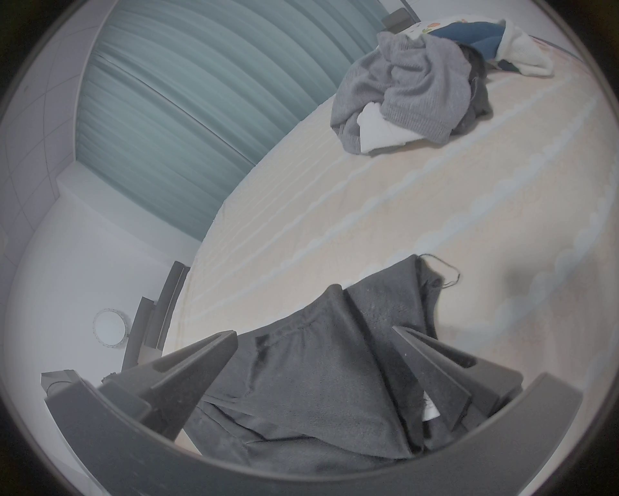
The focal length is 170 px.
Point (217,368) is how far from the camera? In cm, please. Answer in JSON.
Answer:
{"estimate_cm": 6.5}
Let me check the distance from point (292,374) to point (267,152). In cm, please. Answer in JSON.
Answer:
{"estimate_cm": 161.2}
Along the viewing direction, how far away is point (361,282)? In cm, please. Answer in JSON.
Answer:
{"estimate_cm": 13.8}
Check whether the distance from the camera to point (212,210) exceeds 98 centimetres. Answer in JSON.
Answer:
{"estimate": true}
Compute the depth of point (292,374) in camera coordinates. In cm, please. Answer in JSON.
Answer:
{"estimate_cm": 13.7}
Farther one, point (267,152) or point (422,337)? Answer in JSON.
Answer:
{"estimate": "point (267,152)"}
